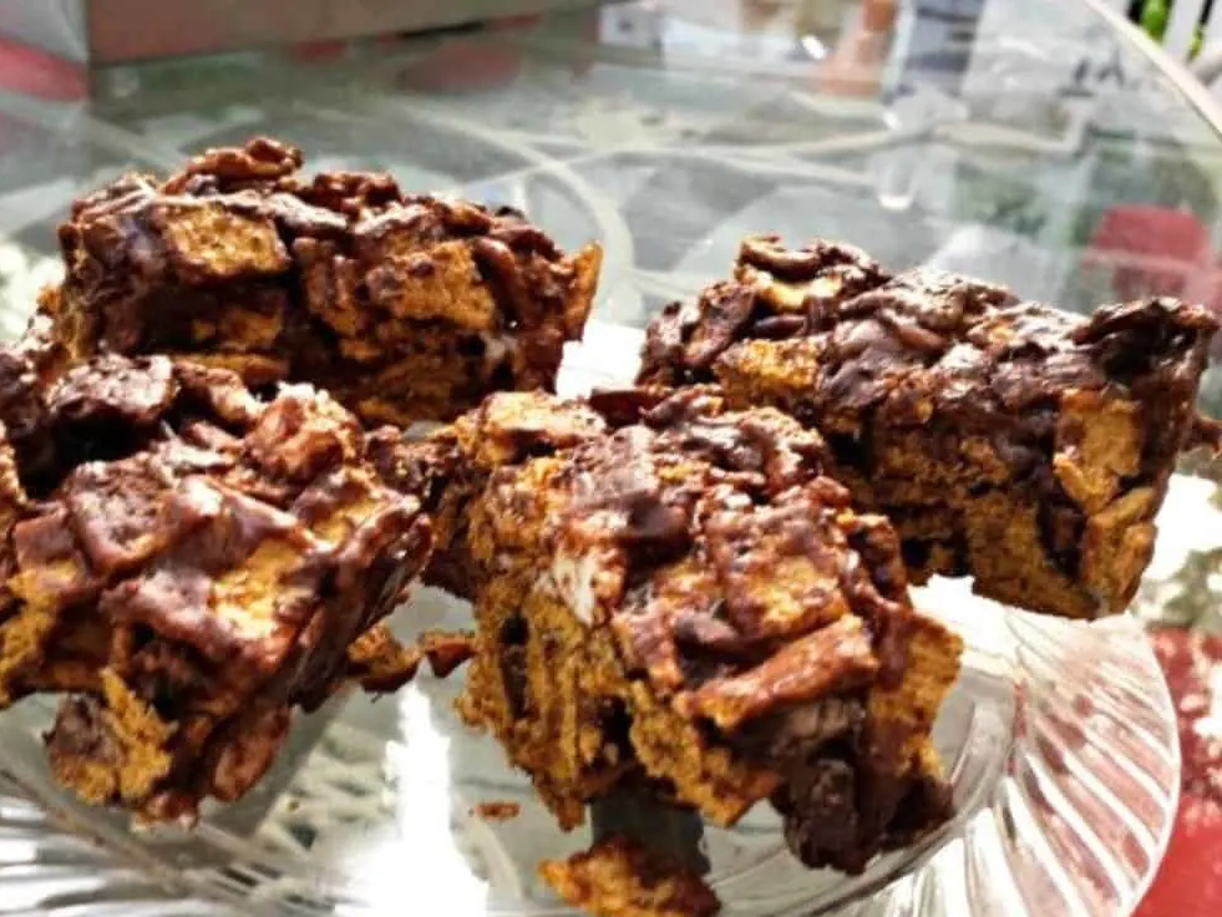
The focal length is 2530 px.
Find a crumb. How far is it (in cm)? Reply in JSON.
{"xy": [633, 888], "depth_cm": 26.5}
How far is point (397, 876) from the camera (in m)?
0.27
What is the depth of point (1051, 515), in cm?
29.5
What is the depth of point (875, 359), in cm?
30.3
